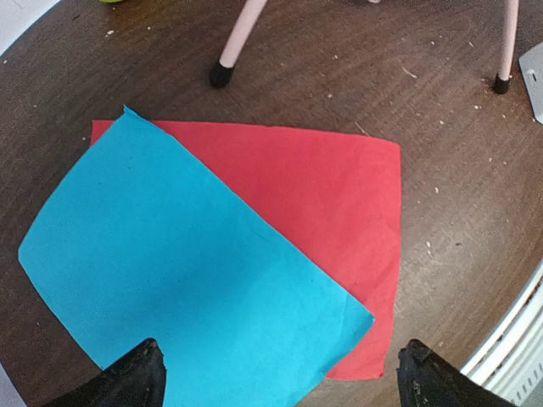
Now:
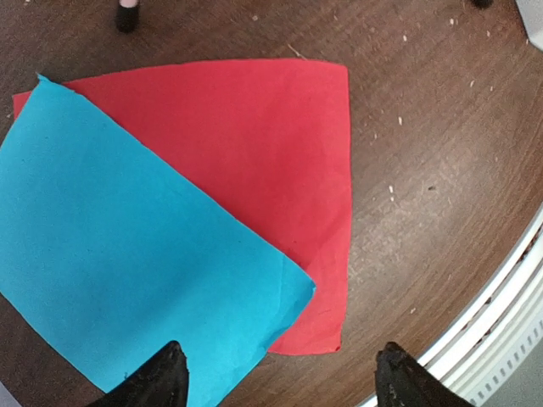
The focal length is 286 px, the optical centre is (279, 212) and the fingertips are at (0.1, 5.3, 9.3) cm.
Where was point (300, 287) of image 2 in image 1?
[360, 319]
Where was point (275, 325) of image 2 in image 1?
[334, 352]
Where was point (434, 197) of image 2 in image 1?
[460, 251]
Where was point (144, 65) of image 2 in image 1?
[234, 121]
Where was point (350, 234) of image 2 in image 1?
[398, 279]
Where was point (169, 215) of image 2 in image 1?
[250, 254]
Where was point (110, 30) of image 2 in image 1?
[200, 83]
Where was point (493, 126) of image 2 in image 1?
[505, 194]
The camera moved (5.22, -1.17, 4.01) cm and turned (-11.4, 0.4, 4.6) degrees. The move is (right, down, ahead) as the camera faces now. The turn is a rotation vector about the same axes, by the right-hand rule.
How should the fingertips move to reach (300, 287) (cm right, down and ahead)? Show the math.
In image 1: (360, 319)
Lens distortion: too large to triangulate
Depth by eye: about 17.9 cm
Right of the camera = (x - centre x) * depth / focal length = (300 - 279) * 17.9 / 286 = 1.3 cm
Down from the camera = (y - centre y) * depth / focal length = (287 - 212) * 17.9 / 286 = 4.7 cm
From the fingertips = (right, down, depth) - fingertips = (1.3, 4.7, 17.9) - (0.1, 5.3, 9.3) = (1.2, -0.6, 8.6) cm
Between the fingers? no
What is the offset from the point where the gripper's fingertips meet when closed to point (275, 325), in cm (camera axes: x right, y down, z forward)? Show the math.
In image 1: (334, 352)
Lens distortion: too large to triangulate
Depth by eye: about 18.5 cm
Right of the camera: about -0.3 cm
Down from the camera: about 7.7 cm
From the fingertips = (right, down, depth) - fingertips = (-0.3, 7.7, 18.5) - (0.1, 5.3, 9.3) = (-0.4, 2.4, 9.2) cm
Between the fingers? no
